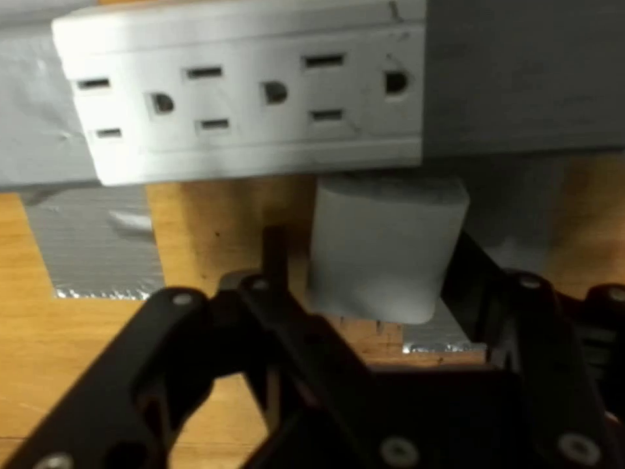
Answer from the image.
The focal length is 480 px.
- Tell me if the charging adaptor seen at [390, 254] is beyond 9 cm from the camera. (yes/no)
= Yes
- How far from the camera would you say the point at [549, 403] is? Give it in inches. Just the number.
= 3
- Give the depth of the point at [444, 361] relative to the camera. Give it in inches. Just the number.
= 8
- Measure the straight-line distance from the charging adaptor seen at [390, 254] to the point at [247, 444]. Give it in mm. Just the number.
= 148
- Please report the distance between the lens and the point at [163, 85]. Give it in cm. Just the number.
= 11
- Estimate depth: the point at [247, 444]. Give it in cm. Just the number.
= 23
